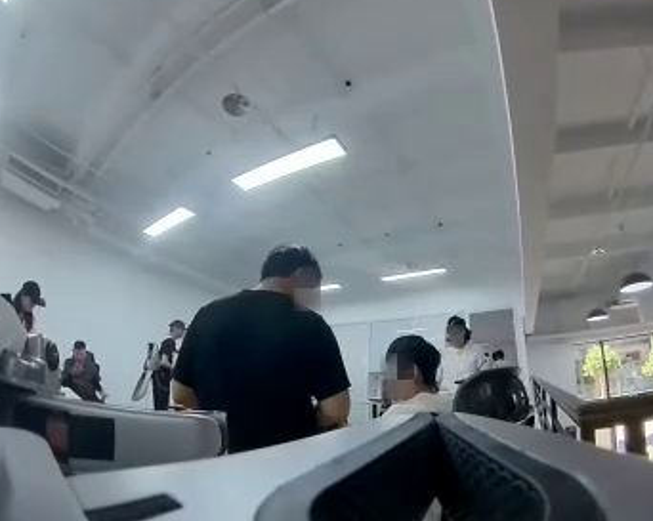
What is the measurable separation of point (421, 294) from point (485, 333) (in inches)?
63.53

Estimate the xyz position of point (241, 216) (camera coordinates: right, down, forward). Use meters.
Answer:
(-1.492, -0.752, 5.256)

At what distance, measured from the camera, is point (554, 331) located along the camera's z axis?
15.976 feet

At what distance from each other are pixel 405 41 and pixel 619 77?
2.248m

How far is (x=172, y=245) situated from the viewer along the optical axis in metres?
5.824

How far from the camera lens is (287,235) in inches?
226.42

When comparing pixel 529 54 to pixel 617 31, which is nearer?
pixel 529 54

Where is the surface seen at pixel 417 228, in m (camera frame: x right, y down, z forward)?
(1.558, -0.588, 4.888)

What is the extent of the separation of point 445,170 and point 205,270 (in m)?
5.156

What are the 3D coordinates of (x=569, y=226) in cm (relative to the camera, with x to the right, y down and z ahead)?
(421.2, -67.8, 384.2)

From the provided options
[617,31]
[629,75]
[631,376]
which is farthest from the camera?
[631,376]

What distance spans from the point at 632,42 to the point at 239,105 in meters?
3.214

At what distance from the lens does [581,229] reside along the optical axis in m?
3.855

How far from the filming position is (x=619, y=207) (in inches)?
117.99

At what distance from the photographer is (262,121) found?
3.232 m

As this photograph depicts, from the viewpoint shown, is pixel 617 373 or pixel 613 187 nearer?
pixel 613 187

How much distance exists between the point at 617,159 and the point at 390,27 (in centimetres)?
343.9

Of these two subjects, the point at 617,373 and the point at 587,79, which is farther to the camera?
the point at 617,373

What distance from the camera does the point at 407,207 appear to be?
171.15 inches

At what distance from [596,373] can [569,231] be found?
336.1 cm

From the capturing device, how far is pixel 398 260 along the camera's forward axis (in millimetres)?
6236

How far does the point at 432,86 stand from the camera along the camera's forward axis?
7.962 feet

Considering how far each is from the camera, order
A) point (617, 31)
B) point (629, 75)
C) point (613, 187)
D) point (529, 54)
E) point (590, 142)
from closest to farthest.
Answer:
point (529, 54)
point (617, 31)
point (629, 75)
point (590, 142)
point (613, 187)
